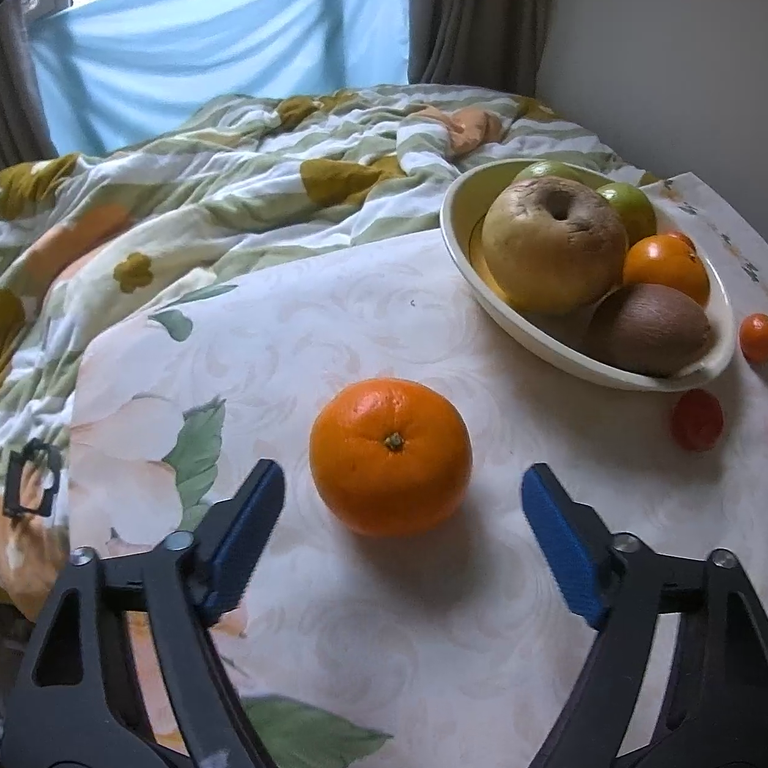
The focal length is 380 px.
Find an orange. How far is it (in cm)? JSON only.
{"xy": [388, 446], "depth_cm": 11.3}
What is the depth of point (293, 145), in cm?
71.2
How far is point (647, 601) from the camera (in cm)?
5.1
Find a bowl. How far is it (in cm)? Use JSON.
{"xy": [463, 217], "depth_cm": 21.3}
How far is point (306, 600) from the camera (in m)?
0.122
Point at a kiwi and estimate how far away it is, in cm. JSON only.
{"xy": [650, 330], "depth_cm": 13.5}
